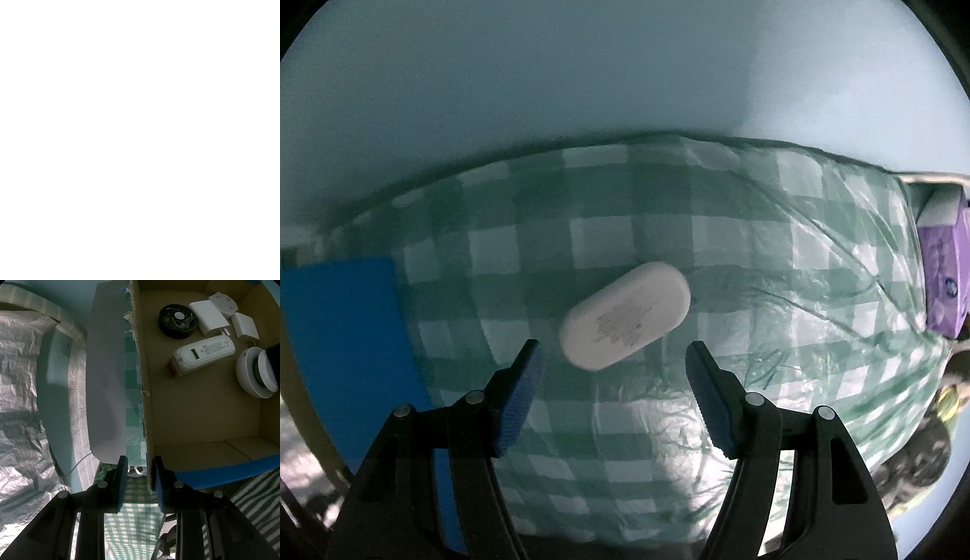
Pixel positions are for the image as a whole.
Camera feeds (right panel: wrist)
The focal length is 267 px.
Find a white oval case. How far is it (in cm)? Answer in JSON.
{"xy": [625, 315], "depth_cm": 12.9}
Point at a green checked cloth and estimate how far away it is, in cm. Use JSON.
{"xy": [775, 268], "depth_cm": 14.6}
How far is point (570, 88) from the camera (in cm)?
10.7
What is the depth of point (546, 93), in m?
0.109
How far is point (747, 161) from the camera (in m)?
0.136
